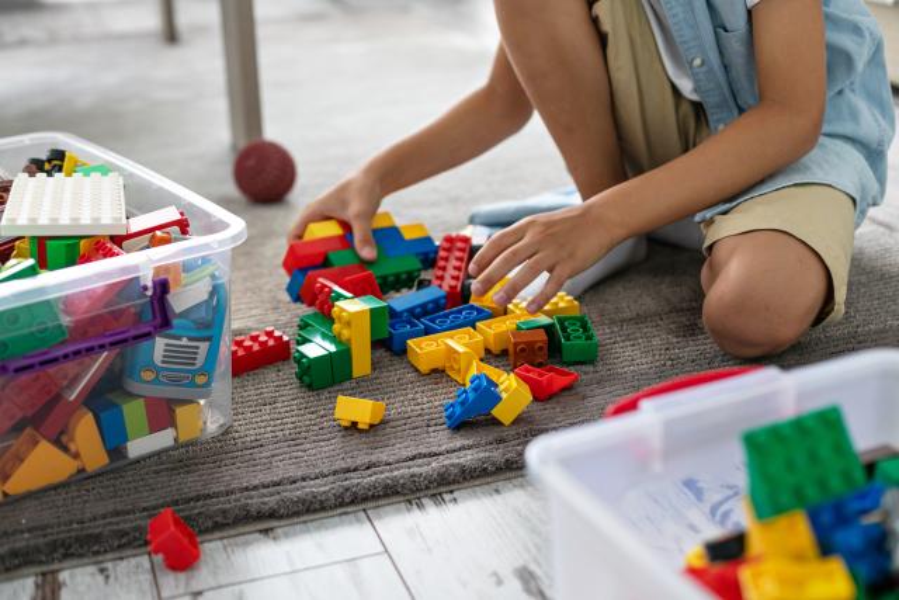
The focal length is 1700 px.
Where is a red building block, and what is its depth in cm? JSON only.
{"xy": [453, 267], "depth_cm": 144.9}
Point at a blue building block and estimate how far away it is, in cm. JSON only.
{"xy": [455, 318], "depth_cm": 139.1}
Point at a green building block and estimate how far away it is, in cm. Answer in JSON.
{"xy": [801, 462], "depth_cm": 94.4}
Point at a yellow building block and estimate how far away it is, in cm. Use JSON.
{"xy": [354, 333], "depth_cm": 131.3}
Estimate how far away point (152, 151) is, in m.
1.95
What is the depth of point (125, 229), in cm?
124.1
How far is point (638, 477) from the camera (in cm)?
100.6
